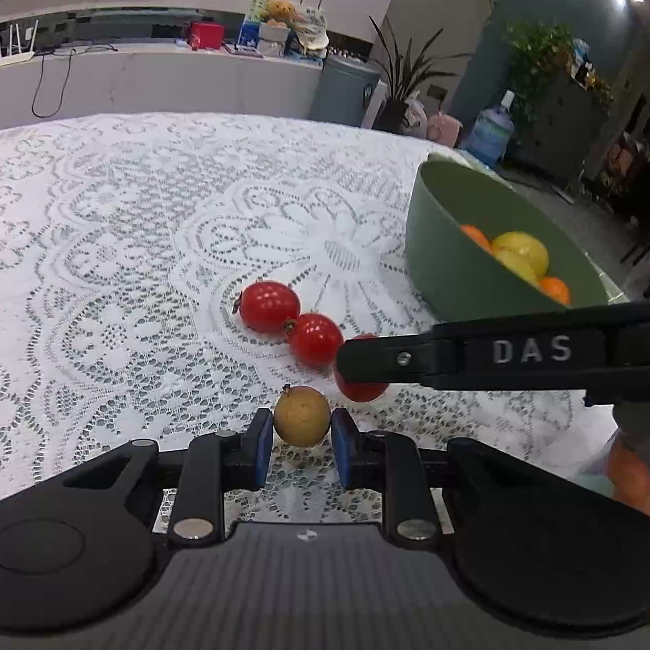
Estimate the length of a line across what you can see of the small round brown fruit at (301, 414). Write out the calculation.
True size ~ 2.4 cm
Opposite edges: (299, 447), (303, 385)
Size in the image = sqrt((303 - 299)**2 + (447 - 385)**2) = 62 px
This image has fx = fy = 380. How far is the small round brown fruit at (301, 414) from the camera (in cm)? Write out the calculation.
Depth = focal length * true size / size in the image = 380 * 2.4 / 62 = 14.7 cm
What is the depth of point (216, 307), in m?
0.232
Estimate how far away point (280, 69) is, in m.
1.427
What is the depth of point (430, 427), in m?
0.214
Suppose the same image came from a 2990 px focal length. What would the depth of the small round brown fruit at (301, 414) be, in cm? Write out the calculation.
Depth = focal length * true size / size in the image = 2990 * 2.4 / 62 = 115.7 cm
